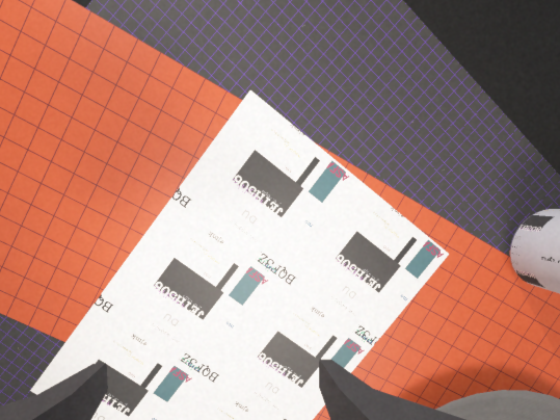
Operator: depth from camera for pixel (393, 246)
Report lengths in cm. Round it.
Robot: Approximately 27 cm.
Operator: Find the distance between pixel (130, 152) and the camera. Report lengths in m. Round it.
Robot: That's 0.23 m.
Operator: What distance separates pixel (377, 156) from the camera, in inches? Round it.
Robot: Depth: 10 in.
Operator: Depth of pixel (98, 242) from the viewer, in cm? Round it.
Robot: Roughly 23 cm from the viewpoint.
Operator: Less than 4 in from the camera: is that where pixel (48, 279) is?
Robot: no
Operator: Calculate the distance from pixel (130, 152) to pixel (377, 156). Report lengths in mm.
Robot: They're about 192 mm apart.
